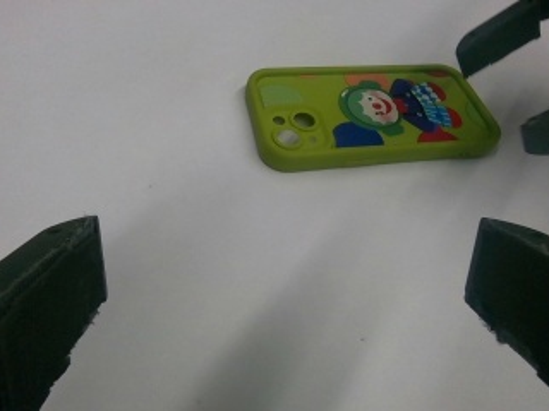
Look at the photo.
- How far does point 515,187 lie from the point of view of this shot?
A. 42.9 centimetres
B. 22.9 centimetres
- B
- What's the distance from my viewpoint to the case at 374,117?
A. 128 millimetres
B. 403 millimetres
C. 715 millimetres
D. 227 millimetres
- D
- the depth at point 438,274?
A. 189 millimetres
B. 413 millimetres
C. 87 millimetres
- A
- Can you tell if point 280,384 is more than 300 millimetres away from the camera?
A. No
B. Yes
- A
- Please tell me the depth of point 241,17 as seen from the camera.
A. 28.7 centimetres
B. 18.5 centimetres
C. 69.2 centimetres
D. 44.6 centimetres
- A
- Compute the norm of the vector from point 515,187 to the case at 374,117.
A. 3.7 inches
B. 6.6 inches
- A
